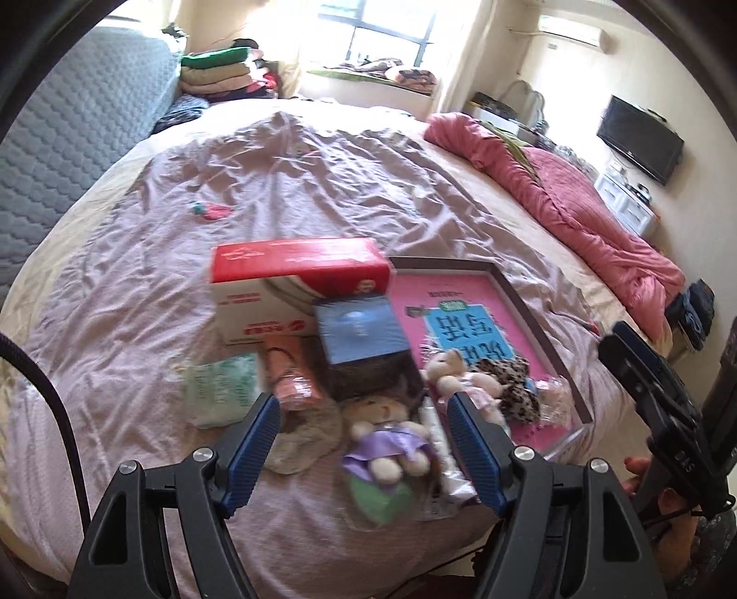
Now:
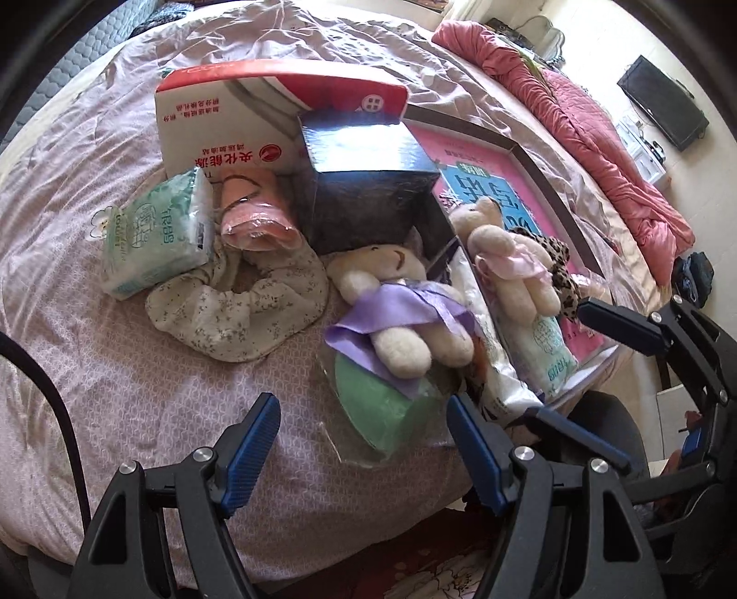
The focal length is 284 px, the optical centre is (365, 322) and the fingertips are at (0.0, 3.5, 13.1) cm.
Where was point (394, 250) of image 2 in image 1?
[382, 406]
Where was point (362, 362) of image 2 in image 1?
[363, 476]
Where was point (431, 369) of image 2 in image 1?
[404, 478]
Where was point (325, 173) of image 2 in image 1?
[337, 362]
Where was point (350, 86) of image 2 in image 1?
[349, 274]
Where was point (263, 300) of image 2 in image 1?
[304, 438]
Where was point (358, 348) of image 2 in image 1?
[360, 468]
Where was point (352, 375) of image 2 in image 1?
[358, 481]
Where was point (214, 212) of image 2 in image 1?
[267, 380]
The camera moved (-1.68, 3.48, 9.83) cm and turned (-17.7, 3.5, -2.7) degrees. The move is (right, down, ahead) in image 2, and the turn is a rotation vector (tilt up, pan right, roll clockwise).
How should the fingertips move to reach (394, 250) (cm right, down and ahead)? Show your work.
Match in image 1: (382, 406)
Lens distortion: too large to triangulate
Depth ~ 14.6 cm
Right of the camera = (x - centre x) * depth / focal length = (394 - 365) * 14.6 / 284 = 1.5 cm
Down from the camera = (y - centre y) * depth / focal length = (250 - 322) * 14.6 / 284 = -3.7 cm
From the fingertips = (right, down, depth) - fingertips = (1.5, -3.7, 14.6) - (0.0, 3.5, 13.1) = (1.5, -7.2, 1.5) cm
Would closing now pinch that exact spot? no
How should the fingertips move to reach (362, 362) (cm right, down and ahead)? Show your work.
Match in image 1: (363, 476)
Lens distortion: too large to triangulate
Depth ~ 11.5 cm
Right of the camera = (x - centre x) * depth / focal length = (362 - 365) * 11.5 / 284 = -0.1 cm
Down from the camera = (y - centre y) * depth / focal length = (362 - 322) * 11.5 / 284 = 1.6 cm
From the fingertips = (right, down, depth) - fingertips = (-0.1, 1.6, 11.5) - (0.0, 3.5, 13.1) = (-0.1, -1.9, -1.6) cm
Would closing now pinch that exact spot? no
